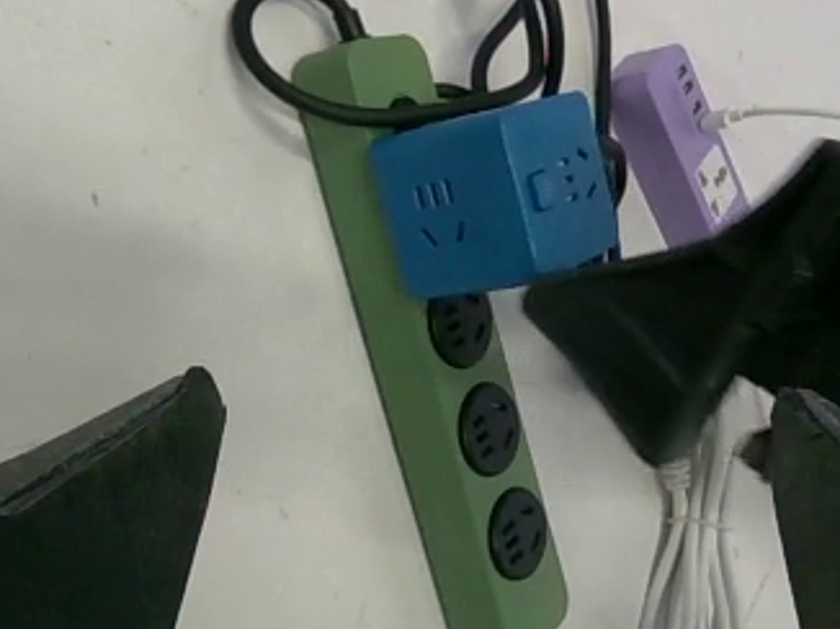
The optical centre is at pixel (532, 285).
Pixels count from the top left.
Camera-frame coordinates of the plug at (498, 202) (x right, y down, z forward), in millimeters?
(-11, -27, 330)
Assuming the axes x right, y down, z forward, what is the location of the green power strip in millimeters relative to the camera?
(-13, 116, 394)
